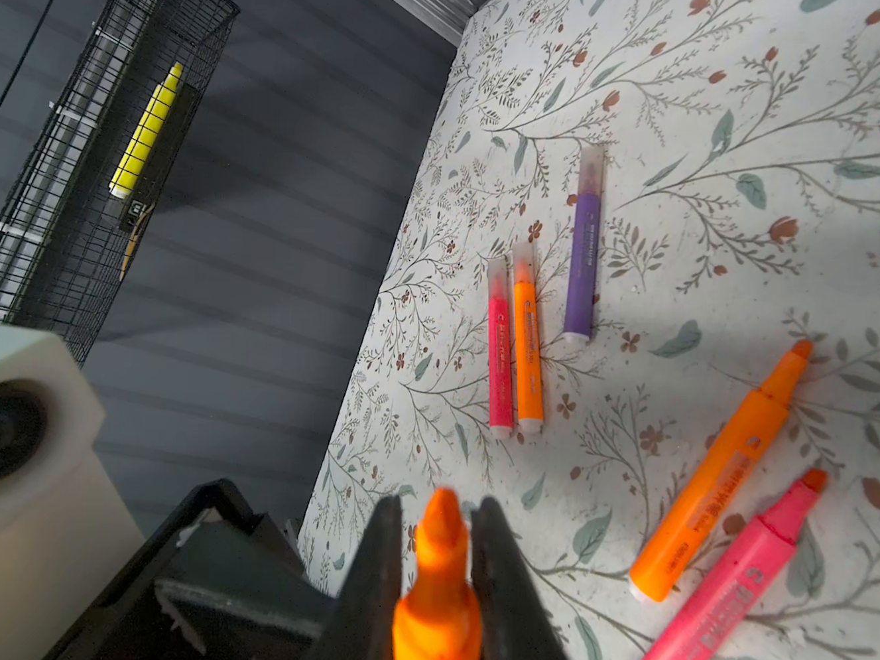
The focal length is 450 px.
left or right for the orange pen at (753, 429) Right
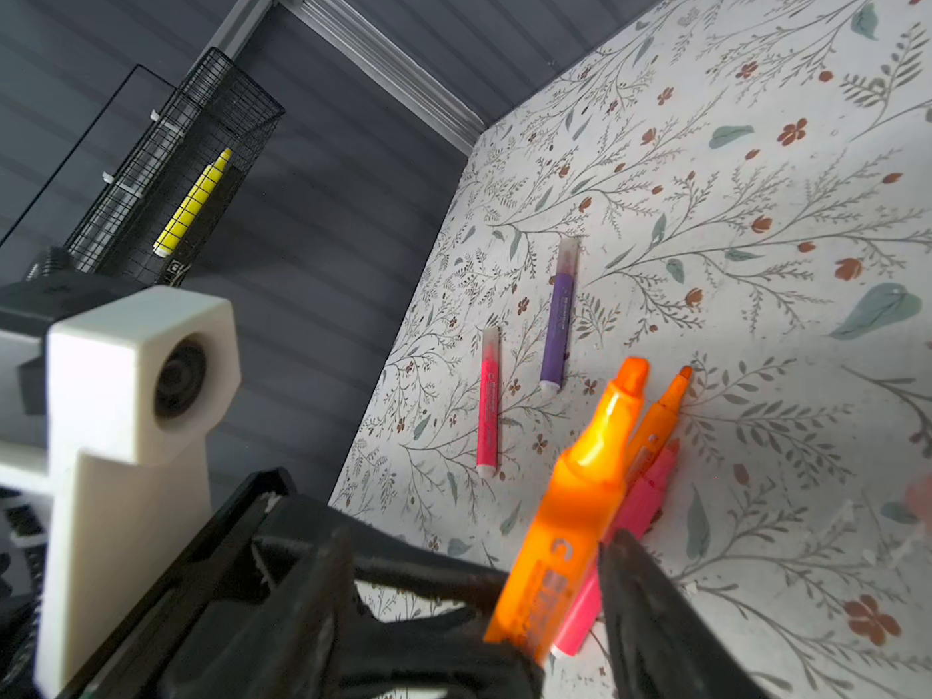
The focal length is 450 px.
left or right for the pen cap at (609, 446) Right
